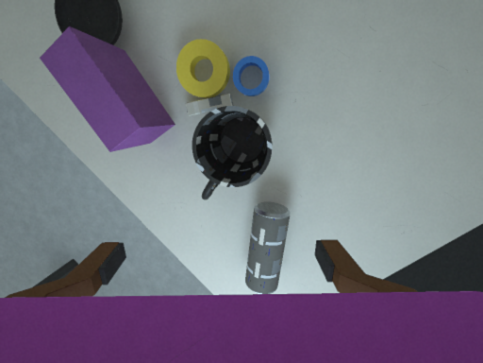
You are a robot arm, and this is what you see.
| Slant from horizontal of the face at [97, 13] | 0° |
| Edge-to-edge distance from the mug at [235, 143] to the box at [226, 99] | 1.0cm |
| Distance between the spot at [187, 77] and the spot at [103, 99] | 11.0cm |
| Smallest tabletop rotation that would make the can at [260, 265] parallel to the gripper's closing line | 84° |
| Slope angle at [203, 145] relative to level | 88° |
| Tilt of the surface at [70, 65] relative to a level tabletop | 0° |
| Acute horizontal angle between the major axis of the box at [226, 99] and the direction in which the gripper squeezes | 10° |
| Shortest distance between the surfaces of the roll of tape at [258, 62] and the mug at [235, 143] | 2.1cm |
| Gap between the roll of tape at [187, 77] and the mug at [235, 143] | 3.3cm |
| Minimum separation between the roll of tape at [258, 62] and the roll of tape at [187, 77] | 0.8cm |
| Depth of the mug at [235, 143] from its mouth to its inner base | 9.1cm |
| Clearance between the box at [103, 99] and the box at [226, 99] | 2.7cm |
